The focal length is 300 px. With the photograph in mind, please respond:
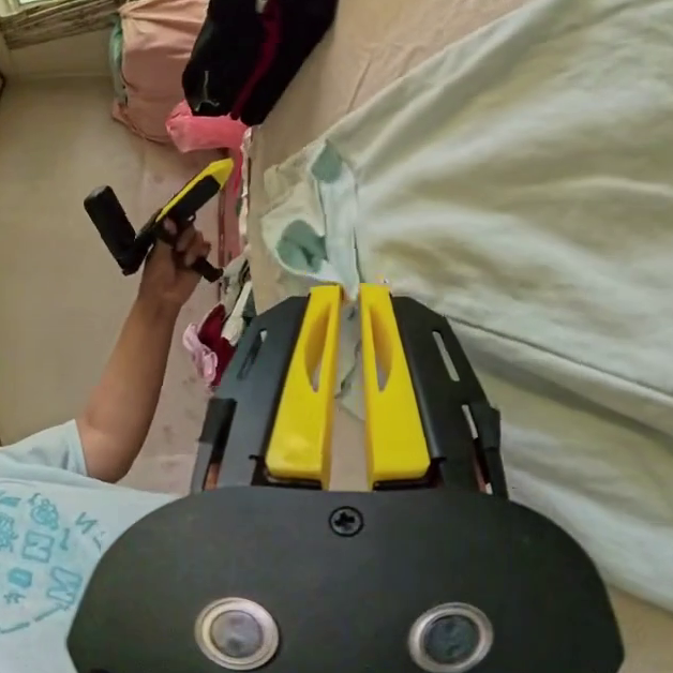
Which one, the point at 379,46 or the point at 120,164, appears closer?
the point at 379,46

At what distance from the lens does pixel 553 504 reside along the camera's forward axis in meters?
0.107

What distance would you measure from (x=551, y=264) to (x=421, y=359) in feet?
0.254

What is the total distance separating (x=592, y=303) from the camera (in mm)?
91

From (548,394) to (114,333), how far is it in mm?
2304

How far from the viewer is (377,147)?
0.199 metres

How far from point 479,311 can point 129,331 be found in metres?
0.418

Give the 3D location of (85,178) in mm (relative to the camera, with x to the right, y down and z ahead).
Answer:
(-1850, -1058, 1511)

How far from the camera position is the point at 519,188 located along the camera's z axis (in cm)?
11.1

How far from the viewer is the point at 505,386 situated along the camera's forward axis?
13.2 cm

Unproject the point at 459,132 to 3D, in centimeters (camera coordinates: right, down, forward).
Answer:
(7.0, -11.2, 13.4)

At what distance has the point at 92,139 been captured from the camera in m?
1.478

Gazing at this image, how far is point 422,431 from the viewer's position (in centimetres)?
7.0

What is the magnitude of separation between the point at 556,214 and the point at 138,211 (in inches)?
95.51

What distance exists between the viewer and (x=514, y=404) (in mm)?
128

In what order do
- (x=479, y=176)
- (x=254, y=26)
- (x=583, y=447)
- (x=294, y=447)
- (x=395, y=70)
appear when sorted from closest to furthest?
(x=294, y=447) → (x=583, y=447) → (x=479, y=176) → (x=395, y=70) → (x=254, y=26)

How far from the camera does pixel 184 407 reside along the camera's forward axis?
2.343m

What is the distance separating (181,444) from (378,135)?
9.304 ft

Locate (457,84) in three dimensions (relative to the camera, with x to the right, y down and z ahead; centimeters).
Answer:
(7.1, -14.4, 12.5)

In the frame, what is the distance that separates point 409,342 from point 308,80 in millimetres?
405

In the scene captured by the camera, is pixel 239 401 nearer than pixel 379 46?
Yes

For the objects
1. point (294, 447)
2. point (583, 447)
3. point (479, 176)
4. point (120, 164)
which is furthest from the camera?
point (120, 164)

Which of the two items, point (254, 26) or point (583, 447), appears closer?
point (583, 447)
